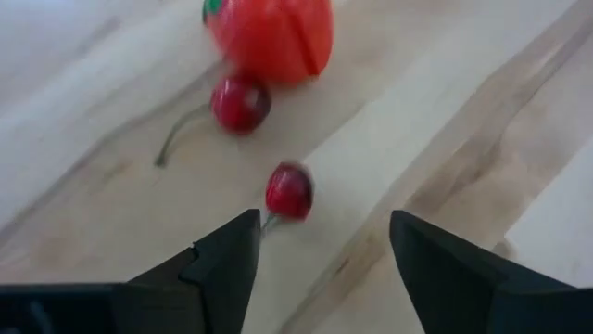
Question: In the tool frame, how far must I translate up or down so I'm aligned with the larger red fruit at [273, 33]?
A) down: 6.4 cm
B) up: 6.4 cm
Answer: B) up: 6.4 cm

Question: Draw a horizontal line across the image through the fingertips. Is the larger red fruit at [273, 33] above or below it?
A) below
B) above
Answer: B) above

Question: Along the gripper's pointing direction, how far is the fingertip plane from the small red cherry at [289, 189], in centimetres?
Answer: 0.7 cm

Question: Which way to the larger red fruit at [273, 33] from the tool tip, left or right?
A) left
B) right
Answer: A) left

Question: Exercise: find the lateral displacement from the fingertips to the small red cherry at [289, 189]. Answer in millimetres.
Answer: left: 14 mm

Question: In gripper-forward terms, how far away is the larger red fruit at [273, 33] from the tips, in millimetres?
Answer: 9 mm

